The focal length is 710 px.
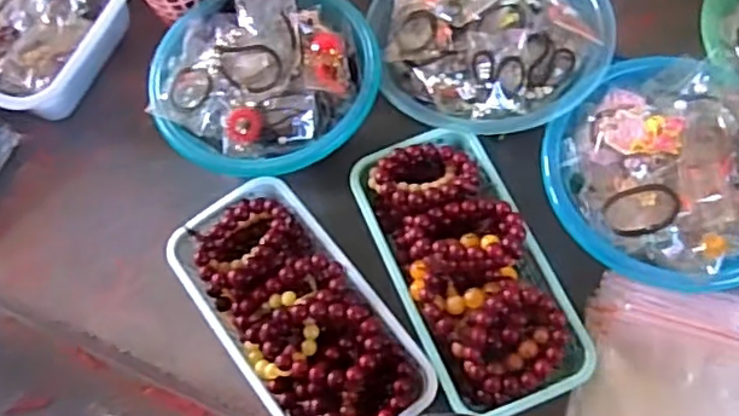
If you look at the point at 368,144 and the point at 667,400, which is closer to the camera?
the point at 667,400

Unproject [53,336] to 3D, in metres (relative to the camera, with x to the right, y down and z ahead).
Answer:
(-0.392, 0.160, 0.875)

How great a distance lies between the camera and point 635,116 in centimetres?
63.8

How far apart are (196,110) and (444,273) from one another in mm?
289

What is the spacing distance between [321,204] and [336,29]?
7.24 inches

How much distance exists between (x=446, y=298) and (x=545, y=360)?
9.7cm

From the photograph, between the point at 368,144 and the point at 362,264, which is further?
the point at 368,144

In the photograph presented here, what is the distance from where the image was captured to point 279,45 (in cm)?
67.9

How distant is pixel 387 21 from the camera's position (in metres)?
0.726

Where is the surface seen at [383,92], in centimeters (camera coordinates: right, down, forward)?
(1.3, -11.2, 68.7)

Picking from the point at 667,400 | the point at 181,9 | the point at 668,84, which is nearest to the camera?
the point at 667,400

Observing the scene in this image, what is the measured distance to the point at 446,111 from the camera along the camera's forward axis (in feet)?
2.260

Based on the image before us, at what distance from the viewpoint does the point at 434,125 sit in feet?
2.219

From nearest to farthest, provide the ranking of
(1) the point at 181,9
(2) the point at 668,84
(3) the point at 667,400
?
(3) the point at 667,400, (2) the point at 668,84, (1) the point at 181,9

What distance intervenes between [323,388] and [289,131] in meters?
0.241

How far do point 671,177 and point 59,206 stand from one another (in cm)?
62.5

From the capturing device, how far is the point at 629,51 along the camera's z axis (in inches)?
33.59

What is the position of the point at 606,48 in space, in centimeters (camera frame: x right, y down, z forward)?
(22.8, -15.3, 68.3)

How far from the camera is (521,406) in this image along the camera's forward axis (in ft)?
1.937

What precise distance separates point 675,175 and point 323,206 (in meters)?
0.331

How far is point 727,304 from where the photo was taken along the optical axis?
24.12 inches

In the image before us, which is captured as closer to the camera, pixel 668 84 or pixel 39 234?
pixel 668 84

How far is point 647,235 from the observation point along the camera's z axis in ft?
1.990
